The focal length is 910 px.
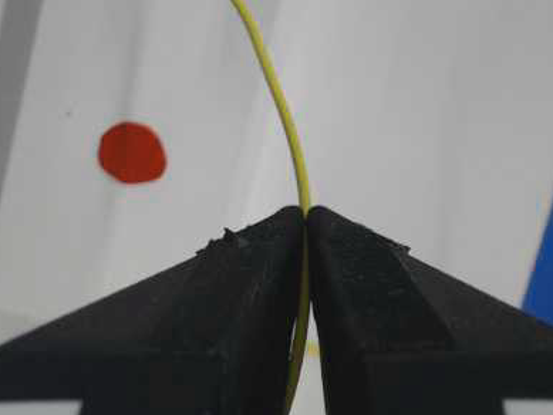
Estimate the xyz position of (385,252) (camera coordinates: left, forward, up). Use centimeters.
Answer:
(-1.5, 12.4, -0.6)

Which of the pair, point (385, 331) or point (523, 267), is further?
point (523, 267)

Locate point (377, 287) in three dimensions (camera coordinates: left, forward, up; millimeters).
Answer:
(-12, 106, -9)

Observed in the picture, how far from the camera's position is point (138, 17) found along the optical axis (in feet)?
0.717

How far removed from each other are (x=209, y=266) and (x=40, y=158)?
4.92 inches

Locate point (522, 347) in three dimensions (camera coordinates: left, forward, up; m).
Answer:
(-0.021, 0.079, -0.012)

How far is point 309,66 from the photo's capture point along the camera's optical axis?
0.799 feet

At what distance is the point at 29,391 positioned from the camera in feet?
0.237

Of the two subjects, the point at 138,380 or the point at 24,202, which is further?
the point at 24,202

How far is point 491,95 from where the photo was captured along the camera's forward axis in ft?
0.810

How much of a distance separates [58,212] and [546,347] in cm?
17.0

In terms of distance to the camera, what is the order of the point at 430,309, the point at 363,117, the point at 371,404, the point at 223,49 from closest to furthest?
the point at 371,404, the point at 430,309, the point at 223,49, the point at 363,117

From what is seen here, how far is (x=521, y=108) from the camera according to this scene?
0.248 m

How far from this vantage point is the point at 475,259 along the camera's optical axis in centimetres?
25.5

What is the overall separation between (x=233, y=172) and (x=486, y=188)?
73 millimetres

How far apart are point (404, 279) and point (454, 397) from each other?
1.52 inches

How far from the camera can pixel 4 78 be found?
241 mm

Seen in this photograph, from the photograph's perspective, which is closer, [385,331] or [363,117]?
[385,331]

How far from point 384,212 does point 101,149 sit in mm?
80

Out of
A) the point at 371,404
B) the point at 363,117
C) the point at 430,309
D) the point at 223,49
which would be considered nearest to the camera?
the point at 371,404

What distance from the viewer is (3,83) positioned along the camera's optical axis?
0.241 m

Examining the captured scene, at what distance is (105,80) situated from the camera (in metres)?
0.222
